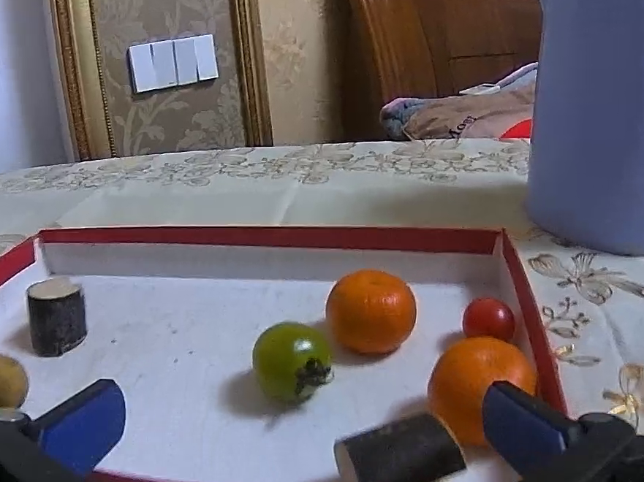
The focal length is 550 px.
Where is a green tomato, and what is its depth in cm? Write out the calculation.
Location: (292, 354)
Edge pixels: (292, 322), (292, 403)
Size in pixels = 403 - 322 = 81 px
True size ≈ 3.4 cm
Depth = focal length × true size / size in pixels = 550 × 3.4 / 81 = 23.1 cm
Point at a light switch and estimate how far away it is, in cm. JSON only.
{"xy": [162, 50], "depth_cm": 95.0}
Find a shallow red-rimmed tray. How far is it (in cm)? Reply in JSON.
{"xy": [178, 301], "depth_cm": 32.0}
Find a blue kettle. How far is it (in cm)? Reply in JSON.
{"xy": [625, 143], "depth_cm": 31.1}
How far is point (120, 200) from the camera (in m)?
0.50
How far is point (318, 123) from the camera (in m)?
1.25
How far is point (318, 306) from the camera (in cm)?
30.0
